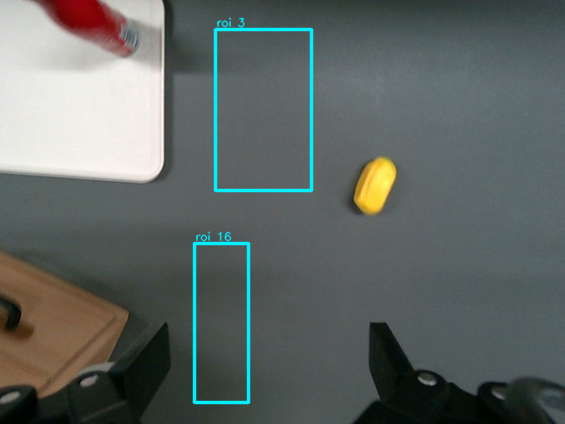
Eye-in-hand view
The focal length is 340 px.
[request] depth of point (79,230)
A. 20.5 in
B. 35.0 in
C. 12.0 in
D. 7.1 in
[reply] A
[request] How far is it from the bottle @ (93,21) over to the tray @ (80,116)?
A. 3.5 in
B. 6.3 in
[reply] B
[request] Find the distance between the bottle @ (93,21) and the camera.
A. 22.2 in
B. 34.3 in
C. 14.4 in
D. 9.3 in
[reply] C
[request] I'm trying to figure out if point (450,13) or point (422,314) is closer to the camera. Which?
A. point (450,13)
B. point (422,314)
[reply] A
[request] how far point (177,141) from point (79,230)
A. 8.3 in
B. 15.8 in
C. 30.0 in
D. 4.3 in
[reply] A
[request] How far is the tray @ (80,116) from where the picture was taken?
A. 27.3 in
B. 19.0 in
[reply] B
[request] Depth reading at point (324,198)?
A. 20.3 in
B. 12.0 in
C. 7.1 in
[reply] A
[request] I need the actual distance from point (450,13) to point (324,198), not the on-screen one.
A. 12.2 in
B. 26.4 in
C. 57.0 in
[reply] A
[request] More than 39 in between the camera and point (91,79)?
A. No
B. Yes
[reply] A
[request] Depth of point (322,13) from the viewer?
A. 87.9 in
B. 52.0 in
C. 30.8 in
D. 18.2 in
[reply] D
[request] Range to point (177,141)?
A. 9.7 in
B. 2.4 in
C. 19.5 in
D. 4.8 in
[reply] C
